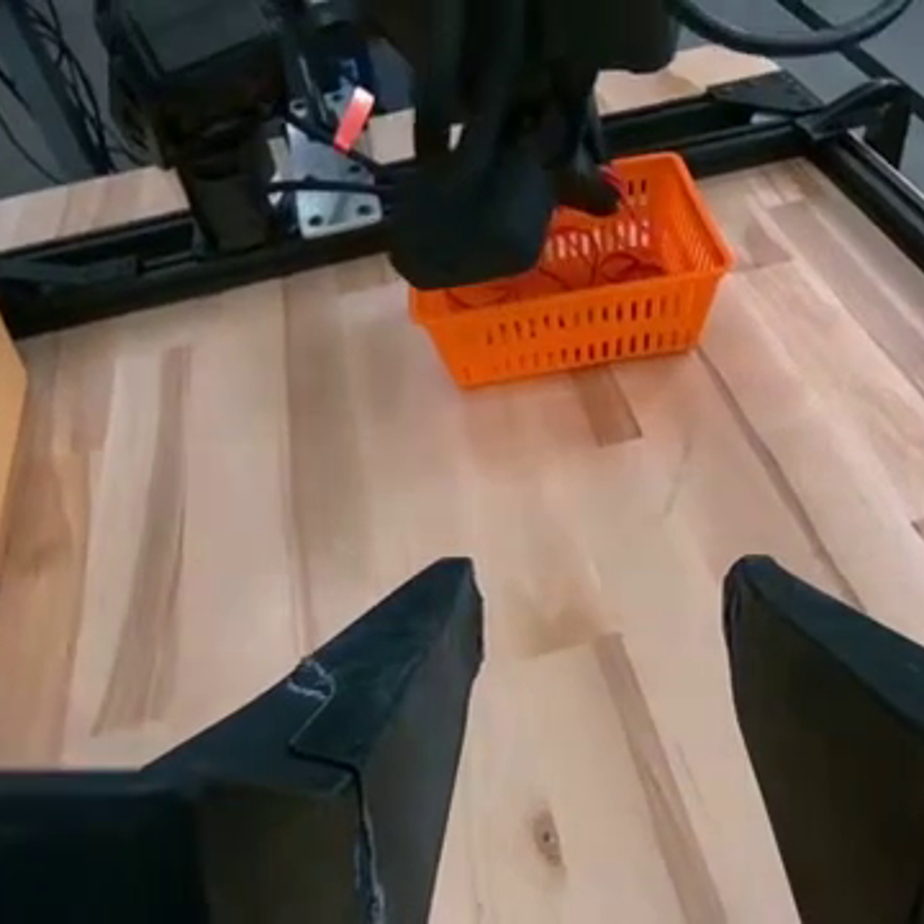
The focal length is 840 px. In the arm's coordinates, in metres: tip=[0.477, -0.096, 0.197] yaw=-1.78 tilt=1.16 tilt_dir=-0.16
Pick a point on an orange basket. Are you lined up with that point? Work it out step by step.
Orange basket: pixel (609, 322)
Where the gripper would land, going straight down: below the picture
Offset right in the picture ≈ 0.008 m
Offset up in the picture ≈ 0.267 m
Picture right, in the arm's axes = (cos(yaw), sin(yaw)) = (cos(-1.78), sin(-1.78)) = (-0.208, -0.978)
Picture up, in the arm's axes = (-sin(yaw), cos(yaw)) = (0.978, -0.208)
Move = offset right × picture right + offset up × picture up = 0.008 × (-0.208, -0.978) + 0.267 × (0.978, -0.208) = (0.259, -0.063) m
Target = tip + move = (0.477, -0.096) + (0.259, -0.063) = (0.736, -0.159) m
Distance to move = √(0.259² + (-0.063)²) = 0.267 m
Lined up (within 0.02 m)? 0.267 ≥ 0.02, so no
